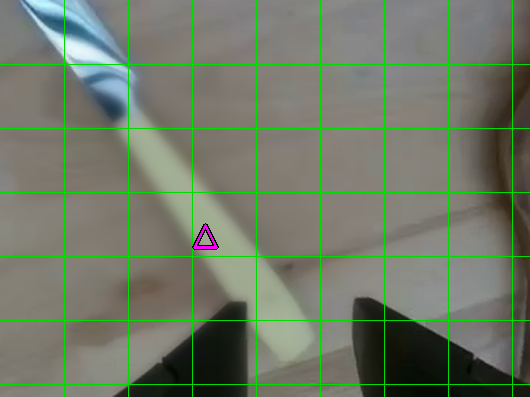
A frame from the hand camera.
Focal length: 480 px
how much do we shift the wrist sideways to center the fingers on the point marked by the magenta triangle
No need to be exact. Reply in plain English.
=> Lining my fingers up with the point marked by the magenta triangle takes a sideways move of 27 mm to the left.
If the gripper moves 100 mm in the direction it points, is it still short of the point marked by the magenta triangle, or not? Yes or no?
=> no
